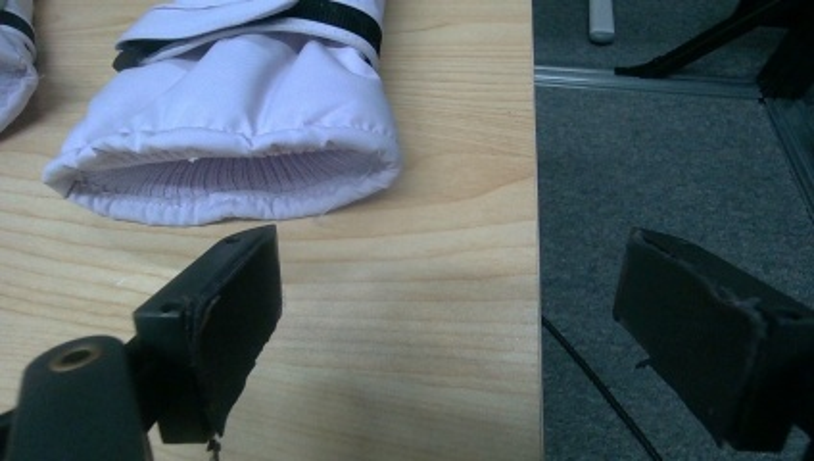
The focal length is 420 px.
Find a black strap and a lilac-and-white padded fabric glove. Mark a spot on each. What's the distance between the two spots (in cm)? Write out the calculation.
Black strap: pixel (348, 22), depth ≈ 15.0 cm
Lilac-and-white padded fabric glove: pixel (239, 127), depth ≈ 12.3 cm
Gap across the image ≈ 5.3 cm
Depth gap = 15.0 − 12.3 = 2.7 cm
Total distance = √(gap across the image² + depth gap²) = √(5.3² + 2.7²) = 5.9 cm
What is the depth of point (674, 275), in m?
0.074
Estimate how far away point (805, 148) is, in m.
0.978
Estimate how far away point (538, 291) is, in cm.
12.4
